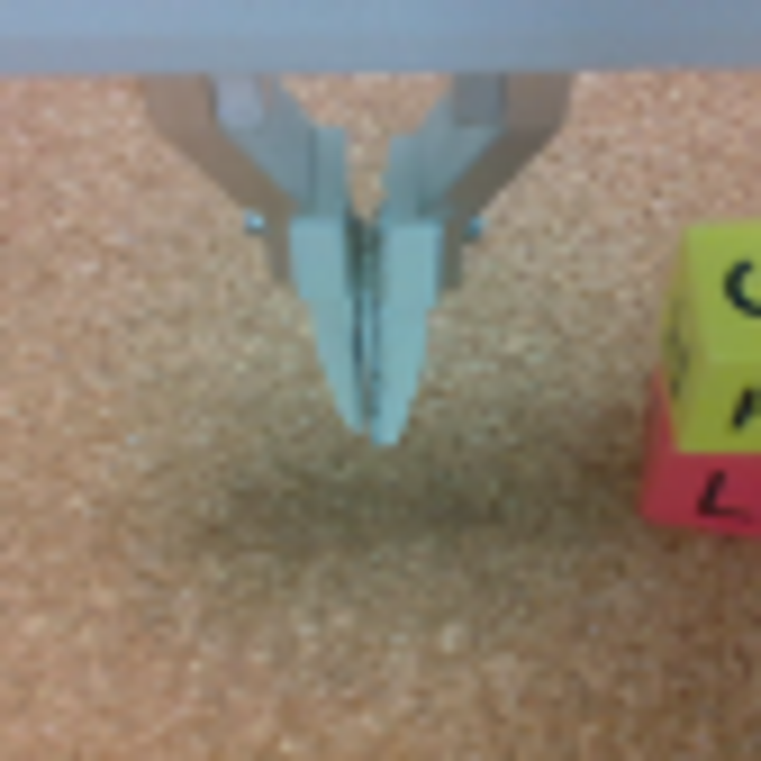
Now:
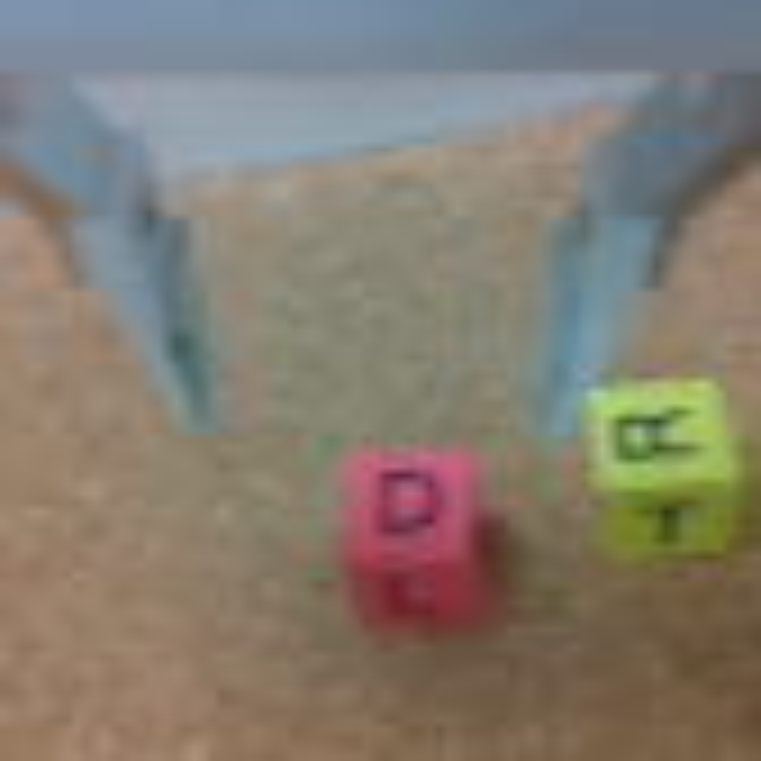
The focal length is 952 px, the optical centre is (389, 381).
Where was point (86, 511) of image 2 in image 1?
[310, 348]
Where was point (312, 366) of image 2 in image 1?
[567, 211]
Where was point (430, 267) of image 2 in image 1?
[707, 108]
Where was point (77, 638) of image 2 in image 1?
[311, 491]
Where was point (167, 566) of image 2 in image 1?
[411, 422]
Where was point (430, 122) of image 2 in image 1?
out of view
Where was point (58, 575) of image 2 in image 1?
[284, 416]
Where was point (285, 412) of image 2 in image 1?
[538, 261]
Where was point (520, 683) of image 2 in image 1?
out of view
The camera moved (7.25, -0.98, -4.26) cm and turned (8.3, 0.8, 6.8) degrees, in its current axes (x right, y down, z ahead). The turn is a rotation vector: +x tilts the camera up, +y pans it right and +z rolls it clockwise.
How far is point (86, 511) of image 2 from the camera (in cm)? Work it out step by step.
Match in image 1: (310, 348)
Lens distortion: small
Corrected for the turn = (310, 348) rotated by (-8.3, -0.8, -6.8) degrees = (301, 497)
Shift in x = 301 - 86 = 215 px
Pixels from centre = 301 - 389 = -88 px
Depth = (focal length * move right - pixels from centre * move ahead) / shift = (952 * 7.25 - (-88) * (-4.26)) / 215 = (6902 - 374.88) / 215 = 6527.12 / 215 = 30.4 cm
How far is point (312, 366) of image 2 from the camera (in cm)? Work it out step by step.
Match in image 1: (567, 211)
Lens distortion: small
Corrected for the turn = (567, 211) rotated by (-8.3, -0.8, -6.8) degrees = (538, 332)
Shift in x = 538 - 312 = 226 px
Pixels from centre = 538 - 389 = 149 px
Depth = (focal length * move right - pixels from centre * move ahead) / shift = (952 * 7.25 - 149 * (-4.26)) / 226 = (6902 - (-634.74)) / 226 = 7536.74 / 226 = 33.3 cm
